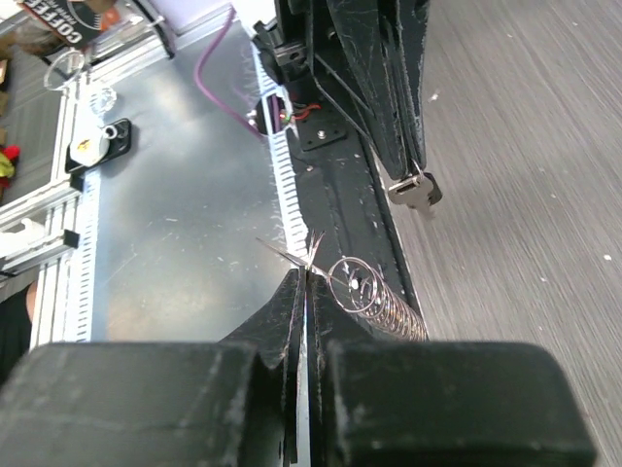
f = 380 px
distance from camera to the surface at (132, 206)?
The depth is 63.1 cm.
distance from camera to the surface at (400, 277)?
The depth is 43.8 cm.
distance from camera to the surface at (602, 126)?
The depth is 41.6 cm.
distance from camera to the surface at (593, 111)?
The depth is 42.5 cm.
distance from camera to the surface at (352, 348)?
The depth is 3.5 cm.
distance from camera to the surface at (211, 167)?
The depth is 59.8 cm.
